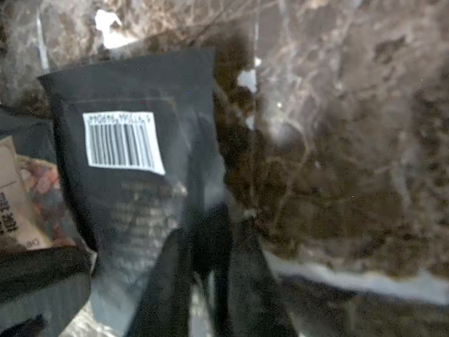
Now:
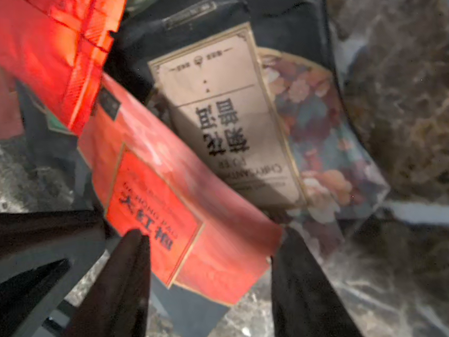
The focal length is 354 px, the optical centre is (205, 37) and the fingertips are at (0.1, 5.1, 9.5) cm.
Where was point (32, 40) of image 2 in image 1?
out of view
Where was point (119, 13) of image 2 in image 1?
out of view
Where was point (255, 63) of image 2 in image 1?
[16, 166]
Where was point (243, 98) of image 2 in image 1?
[10, 191]
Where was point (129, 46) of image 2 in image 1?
out of view
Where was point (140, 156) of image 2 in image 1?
out of view
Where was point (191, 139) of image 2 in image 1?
out of view
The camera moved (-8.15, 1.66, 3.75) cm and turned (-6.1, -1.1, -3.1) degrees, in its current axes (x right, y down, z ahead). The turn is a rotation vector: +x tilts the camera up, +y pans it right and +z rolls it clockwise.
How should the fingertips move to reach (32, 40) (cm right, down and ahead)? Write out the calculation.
Match in image 1: out of view, so can't triangulate
Depth ≈ 12.2 cm
Right of the camera = (x - centre x) · depth / focal length = (32 - 205) · 12.2 / 354 = -6.0 cm
Down from the camera = (y - centre y) · depth / focal length = (40 - 37) · 12.2 / 354 = 0.1 cm
Offset = (right, down, depth) - fingertips = (-6.0, 0.1, 12.2) - (0.1, 5.1, 9.5) = (-6.1, -5.0, 2.7) cm
Between the fingers? no
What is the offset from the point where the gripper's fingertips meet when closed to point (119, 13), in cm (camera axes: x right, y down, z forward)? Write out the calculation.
Match in image 1: out of view, so can't triangulate
Depth ≈ 10.6 cm
Right of the camera = (x - centre x) · depth / focal length = (119 - 205) · 10.6 / 354 = -2.6 cm
Down from the camera = (y - centre y) · depth / focal length = (13 - 37) · 10.6 / 354 = -0.7 cm
Offset = (right, down, depth) - fingertips = (-2.6, -0.7, 10.6) - (0.1, 5.1, 9.5) = (-2.7, -5.8, 1.1) cm
Between the fingers? no
